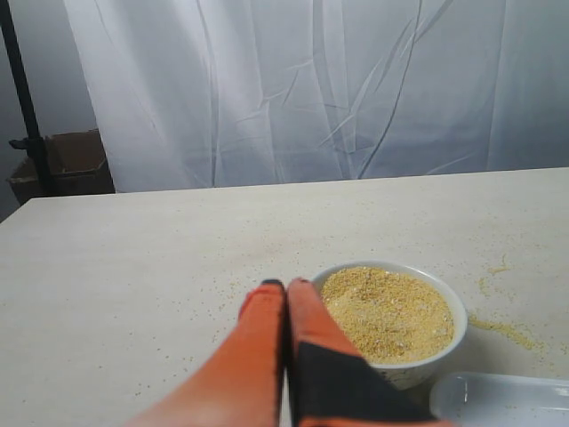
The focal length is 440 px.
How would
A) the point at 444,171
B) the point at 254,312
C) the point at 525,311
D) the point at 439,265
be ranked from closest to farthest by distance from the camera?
the point at 254,312 → the point at 525,311 → the point at 439,265 → the point at 444,171

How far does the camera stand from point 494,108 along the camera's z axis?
0.780 meters

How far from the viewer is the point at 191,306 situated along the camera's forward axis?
464 mm

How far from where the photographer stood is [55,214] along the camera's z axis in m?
0.702

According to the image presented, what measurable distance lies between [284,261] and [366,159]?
380mm

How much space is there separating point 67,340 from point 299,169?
51.6 cm

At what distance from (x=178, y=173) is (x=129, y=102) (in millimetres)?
158

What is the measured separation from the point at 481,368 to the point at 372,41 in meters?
0.551

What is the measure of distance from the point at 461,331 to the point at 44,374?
14.29 inches

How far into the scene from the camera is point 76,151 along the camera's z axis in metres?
1.154

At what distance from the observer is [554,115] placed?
782 mm

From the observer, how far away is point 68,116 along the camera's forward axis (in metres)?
1.164

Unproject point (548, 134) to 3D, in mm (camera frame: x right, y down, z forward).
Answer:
(479, -107, 798)

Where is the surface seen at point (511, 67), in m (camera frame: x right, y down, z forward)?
(0.387, -0.214, 0.747)

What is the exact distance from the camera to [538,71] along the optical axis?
0.750 metres

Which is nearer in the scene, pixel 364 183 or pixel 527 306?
pixel 527 306

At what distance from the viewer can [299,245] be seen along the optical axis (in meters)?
0.558

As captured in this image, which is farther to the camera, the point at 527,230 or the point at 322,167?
the point at 322,167

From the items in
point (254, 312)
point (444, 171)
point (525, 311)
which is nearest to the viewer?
point (254, 312)

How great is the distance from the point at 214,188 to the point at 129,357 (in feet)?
1.398

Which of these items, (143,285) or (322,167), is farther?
(322,167)

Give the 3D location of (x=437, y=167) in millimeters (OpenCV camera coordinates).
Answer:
(294, -49, 833)

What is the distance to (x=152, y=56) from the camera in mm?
772
